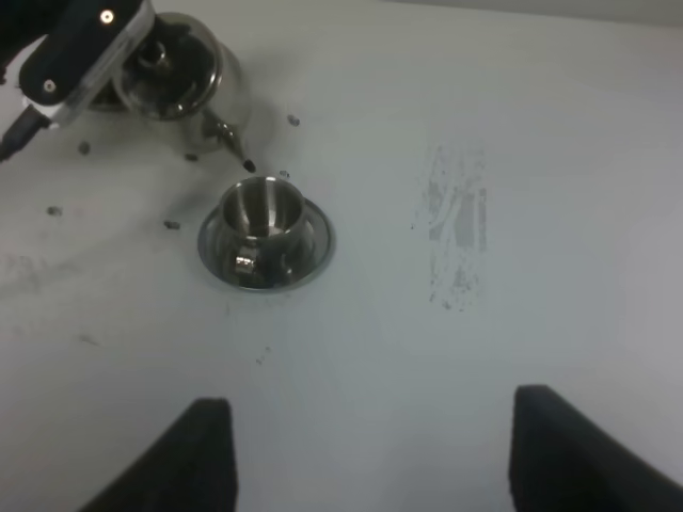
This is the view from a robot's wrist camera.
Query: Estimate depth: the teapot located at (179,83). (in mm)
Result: I'd estimate 385 mm.
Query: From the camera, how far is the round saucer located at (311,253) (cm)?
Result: Around 45.2 cm.
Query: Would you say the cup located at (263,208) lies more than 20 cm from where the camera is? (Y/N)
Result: Y.
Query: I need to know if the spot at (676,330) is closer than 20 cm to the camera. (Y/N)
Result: N.
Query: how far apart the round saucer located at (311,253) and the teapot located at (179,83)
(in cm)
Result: My estimate is 14.2 cm.
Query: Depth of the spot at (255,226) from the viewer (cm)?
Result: Estimated at 45.5 cm.
